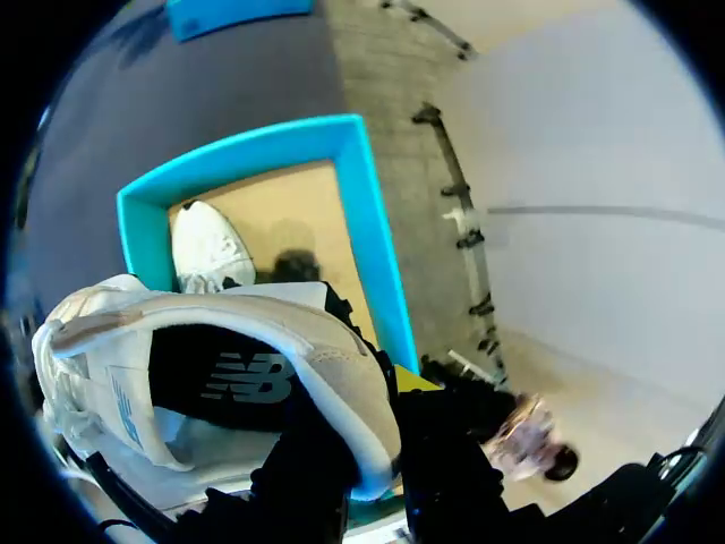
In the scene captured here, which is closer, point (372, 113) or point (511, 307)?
point (372, 113)

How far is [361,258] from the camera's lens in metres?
0.36

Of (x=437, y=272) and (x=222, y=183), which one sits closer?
(x=222, y=183)

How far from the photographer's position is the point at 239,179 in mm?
295

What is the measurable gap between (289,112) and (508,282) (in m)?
1.40

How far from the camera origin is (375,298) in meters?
0.35

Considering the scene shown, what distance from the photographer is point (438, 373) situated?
4.493 ft

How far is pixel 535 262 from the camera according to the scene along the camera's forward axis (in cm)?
105.7

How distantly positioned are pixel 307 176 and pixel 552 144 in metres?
0.99

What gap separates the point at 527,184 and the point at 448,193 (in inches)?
20.33

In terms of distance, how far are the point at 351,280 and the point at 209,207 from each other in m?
0.25

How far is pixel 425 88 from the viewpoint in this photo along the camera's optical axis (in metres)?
1.18

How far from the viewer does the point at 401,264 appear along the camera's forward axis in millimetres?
1308

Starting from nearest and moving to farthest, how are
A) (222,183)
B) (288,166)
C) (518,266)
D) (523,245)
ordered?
(222,183)
(288,166)
(523,245)
(518,266)

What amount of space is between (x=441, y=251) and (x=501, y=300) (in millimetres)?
537

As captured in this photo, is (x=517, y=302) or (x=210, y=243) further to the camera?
(x=517, y=302)

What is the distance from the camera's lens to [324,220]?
0.36 meters

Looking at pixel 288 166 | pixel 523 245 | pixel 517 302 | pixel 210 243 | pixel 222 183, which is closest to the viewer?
pixel 210 243

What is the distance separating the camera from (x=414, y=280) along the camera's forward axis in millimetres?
1357

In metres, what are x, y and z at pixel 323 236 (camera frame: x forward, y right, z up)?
(0.363, -0.086, 0.067)

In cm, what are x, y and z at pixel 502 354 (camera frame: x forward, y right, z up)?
(160.9, 96.1, -58.5)

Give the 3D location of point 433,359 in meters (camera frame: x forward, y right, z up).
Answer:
(1.522, 0.371, -0.549)

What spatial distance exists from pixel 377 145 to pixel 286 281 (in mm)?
1081
